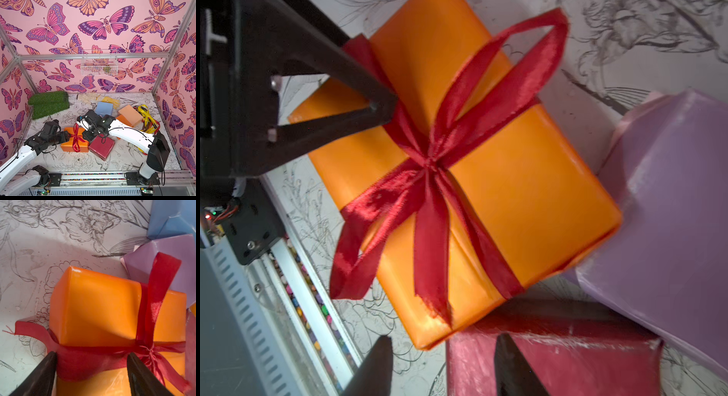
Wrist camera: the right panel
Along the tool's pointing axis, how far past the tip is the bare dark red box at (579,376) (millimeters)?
40 millimeters
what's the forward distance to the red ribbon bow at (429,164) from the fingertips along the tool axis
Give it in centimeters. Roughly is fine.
8 centimeters
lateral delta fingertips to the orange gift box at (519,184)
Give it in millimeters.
42 millimeters to the right
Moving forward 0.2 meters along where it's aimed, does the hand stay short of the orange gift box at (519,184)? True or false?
False
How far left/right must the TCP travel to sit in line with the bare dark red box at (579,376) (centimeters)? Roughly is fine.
9 centimeters to the right
